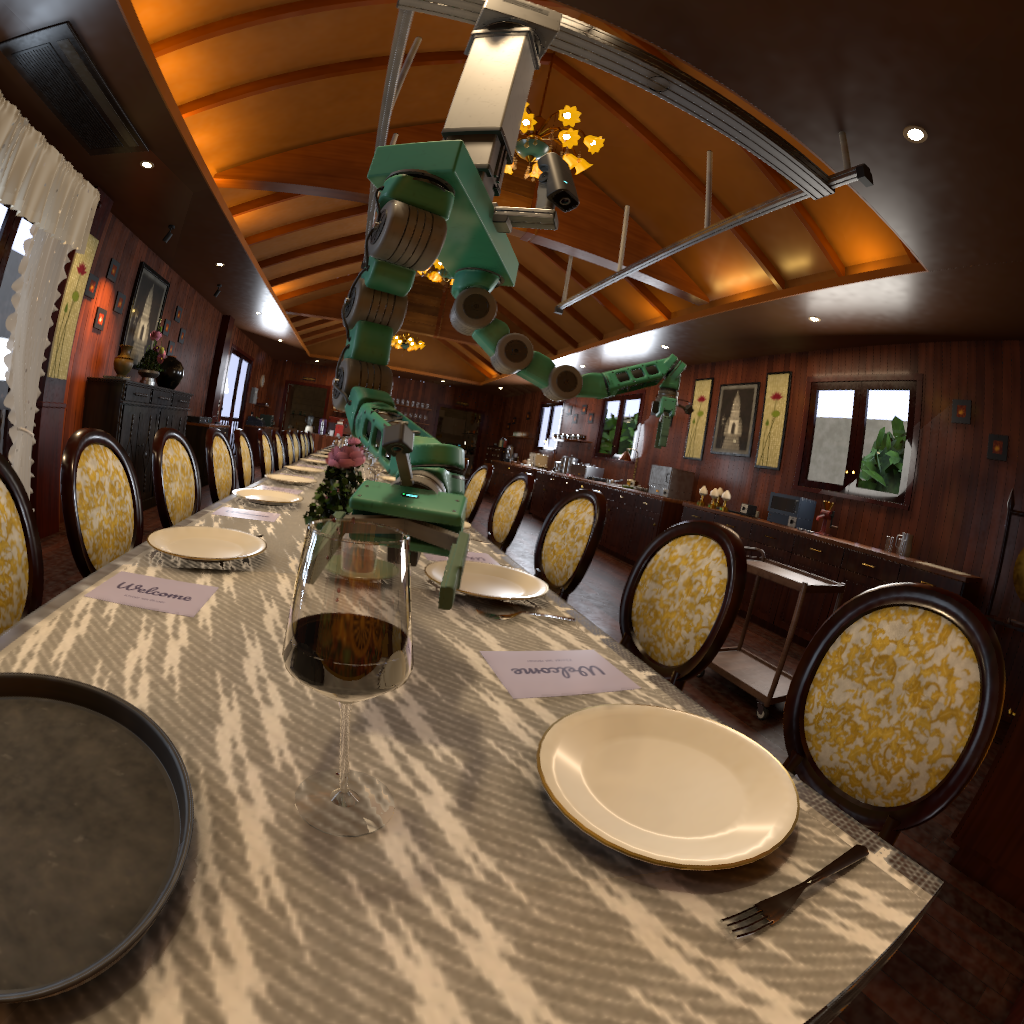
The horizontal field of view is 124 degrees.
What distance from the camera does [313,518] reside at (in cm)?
104.3

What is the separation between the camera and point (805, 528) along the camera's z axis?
368.7cm

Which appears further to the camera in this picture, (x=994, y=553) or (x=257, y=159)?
(x=257, y=159)

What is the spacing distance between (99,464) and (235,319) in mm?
7213

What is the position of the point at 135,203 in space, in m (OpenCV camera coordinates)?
(-3.001, -2.459, 2.323)

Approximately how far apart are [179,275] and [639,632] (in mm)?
6137

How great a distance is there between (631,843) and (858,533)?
13.763ft

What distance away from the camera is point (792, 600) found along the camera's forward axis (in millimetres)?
3344

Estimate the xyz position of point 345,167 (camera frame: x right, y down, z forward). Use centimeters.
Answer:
(-127.7, -264.3, 279.0)

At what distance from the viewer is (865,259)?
2357mm

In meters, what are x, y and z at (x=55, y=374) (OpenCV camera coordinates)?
(-3.332, -1.004, 2.184)

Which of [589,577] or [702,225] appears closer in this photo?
[702,225]

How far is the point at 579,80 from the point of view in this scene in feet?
7.661

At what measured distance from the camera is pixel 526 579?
1072mm

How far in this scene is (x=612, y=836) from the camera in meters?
0.297

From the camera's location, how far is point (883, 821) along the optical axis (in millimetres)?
528

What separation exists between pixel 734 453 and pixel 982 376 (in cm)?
292.1

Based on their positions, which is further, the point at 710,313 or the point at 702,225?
the point at 710,313

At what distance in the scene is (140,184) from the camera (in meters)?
2.065

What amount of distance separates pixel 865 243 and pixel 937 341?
1.161 metres

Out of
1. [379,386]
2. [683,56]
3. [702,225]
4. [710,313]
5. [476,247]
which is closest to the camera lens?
[379,386]

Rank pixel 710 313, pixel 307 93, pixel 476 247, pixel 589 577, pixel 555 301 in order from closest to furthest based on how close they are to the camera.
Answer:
pixel 476 247 → pixel 307 93 → pixel 710 313 → pixel 589 577 → pixel 555 301

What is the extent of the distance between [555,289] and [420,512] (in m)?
6.075
